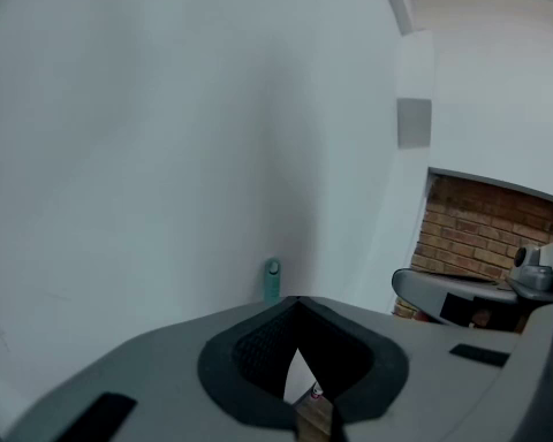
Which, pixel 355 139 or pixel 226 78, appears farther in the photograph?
pixel 355 139

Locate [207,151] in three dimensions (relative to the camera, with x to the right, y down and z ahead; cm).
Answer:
(-6.8, -6.7, 15.8)

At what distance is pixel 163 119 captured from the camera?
0.400ft

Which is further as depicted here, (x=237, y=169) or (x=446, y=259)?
(x=446, y=259)

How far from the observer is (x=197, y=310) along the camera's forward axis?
195 millimetres

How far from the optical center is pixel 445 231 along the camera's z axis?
0.64m

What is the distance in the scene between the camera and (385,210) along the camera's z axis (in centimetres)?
67.5

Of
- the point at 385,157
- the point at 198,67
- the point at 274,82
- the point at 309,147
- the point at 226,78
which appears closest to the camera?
the point at 198,67

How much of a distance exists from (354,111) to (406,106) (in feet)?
1.55

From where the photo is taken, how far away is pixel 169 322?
0.17m

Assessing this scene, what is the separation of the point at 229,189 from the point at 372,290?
2.547ft

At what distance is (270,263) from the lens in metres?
0.27

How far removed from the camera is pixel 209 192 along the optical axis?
0.564 feet

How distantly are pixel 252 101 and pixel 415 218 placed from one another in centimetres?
76.4

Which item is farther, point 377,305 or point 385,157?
point 377,305

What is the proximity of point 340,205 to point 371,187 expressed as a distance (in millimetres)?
221

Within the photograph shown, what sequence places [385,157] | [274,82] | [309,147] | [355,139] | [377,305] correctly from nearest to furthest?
[274,82] < [309,147] < [355,139] < [385,157] < [377,305]

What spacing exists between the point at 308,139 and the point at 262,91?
4.09 inches

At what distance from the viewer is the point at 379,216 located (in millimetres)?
675

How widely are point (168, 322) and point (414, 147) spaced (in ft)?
3.19

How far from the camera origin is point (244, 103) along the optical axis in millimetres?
166

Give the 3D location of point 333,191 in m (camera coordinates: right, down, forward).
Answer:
(0.117, -0.060, 0.342)

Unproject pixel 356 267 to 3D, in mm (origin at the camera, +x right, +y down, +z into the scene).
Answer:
(300, 180, 607)
